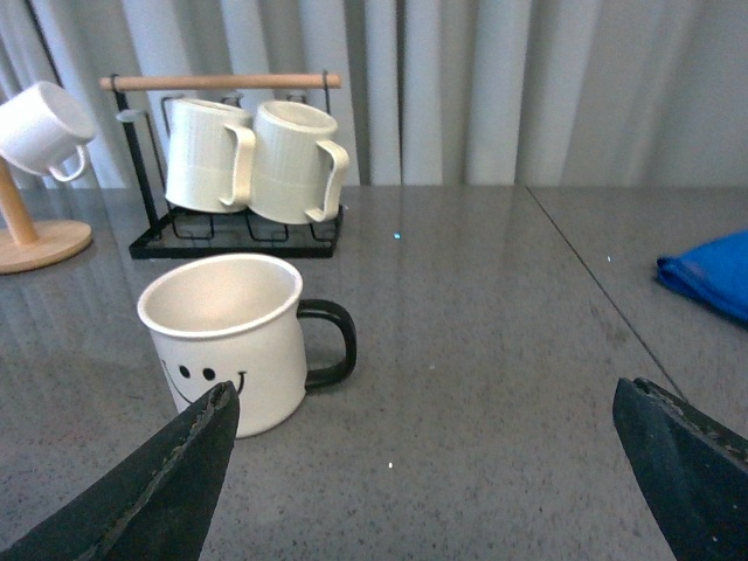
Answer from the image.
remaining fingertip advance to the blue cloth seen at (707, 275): 29 cm
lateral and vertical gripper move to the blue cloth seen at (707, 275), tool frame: right: 29 cm, then down: 13 cm
